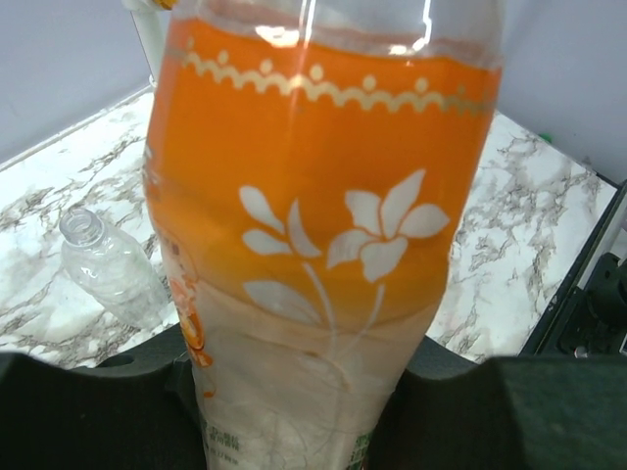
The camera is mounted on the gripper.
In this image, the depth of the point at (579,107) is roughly 682 millimeters.
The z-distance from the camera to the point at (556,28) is 630 millimeters.
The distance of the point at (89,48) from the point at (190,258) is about 648 millimeters.
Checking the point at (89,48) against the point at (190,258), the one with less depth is the point at (190,258).
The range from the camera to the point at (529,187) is 653 millimeters.
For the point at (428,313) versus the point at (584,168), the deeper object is the point at (584,168).
